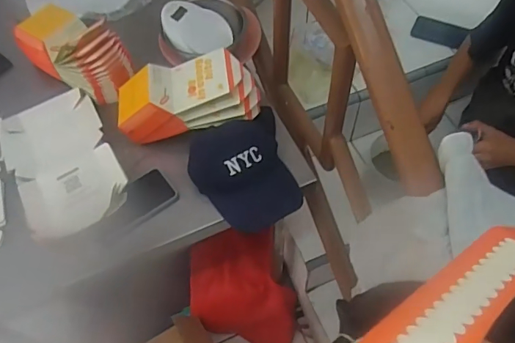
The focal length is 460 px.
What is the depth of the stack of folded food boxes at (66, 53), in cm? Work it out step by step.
Opposite edges: (27, 17), (128, 78)
Real size ≈ 23.0 cm
Size in the image = √((128 − 27)² + (78 − 17)²) = 118 px
Distance = focal length × real size ÷ size in the image = 460 × 23.0 ÷ 118 = 89.7 cm
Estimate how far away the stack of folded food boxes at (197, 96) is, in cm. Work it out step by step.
Opposite edges: (117, 113), (254, 79)
Real size ≈ 25.1 cm
Size in the image = √((254 − 117)² + (113 − 79)²) = 141 px
Distance = focal length × real size ÷ size in the image = 460 × 25.1 ÷ 141 = 81.9 cm
